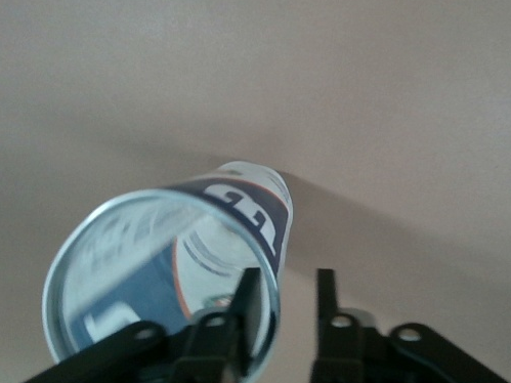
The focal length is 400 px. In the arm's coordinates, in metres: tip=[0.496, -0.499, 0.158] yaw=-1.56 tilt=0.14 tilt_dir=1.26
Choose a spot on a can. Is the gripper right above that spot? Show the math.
Can: pixel (160, 255)
Going straight down, the gripper lands at: (287, 307)
Error right in the image ≈ -0.072 m
Error up in the image ≈ 0.011 m
Image right, in the arm's axes = (cos(yaw), sin(yaw)) = (cos(-1.56), sin(-1.56)) = (0.011, -1.000)
Image up, in the arm's axes = (-sin(yaw), cos(yaw)) = (1.000, 0.011)
Move = error right × image right + error up × image up = -0.072 × (0.011, -1.000) + 0.011 × (1.000, 0.011) = (0.010, 0.072) m
Goal = tip + move = (0.496, -0.499) + (0.010, 0.072) = (0.506, -0.427) m
Length of the move = √(0.010² + 0.072²) = 0.073 m
Lined up (within 0.02 m)? 0.073 ≥ 0.02, so no
